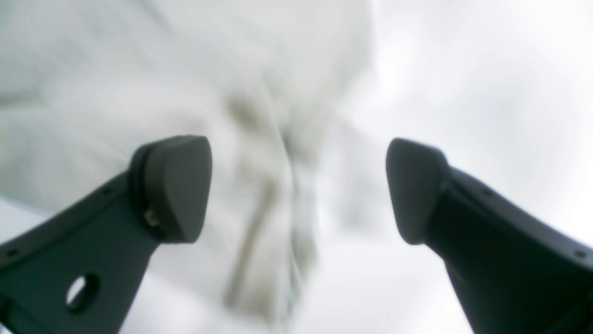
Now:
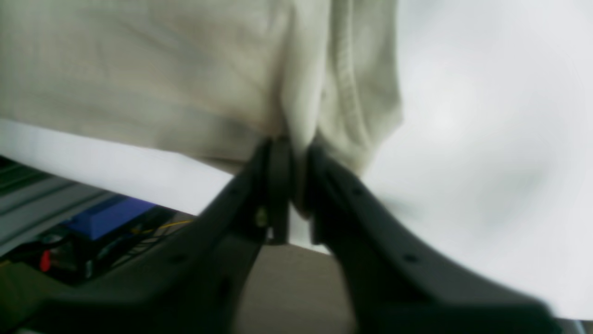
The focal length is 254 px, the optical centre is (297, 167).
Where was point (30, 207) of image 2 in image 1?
out of view
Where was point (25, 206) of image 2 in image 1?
out of view
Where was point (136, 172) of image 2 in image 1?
out of view
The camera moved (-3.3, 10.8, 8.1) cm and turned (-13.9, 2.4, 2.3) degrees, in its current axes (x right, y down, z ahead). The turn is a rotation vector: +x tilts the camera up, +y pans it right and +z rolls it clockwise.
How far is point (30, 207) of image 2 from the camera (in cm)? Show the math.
Same point in image 1: out of view, so can't triangulate
Depth ~ 26.1 cm
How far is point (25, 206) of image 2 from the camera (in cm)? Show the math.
Same point in image 1: out of view, so can't triangulate
Depth ~ 25.7 cm
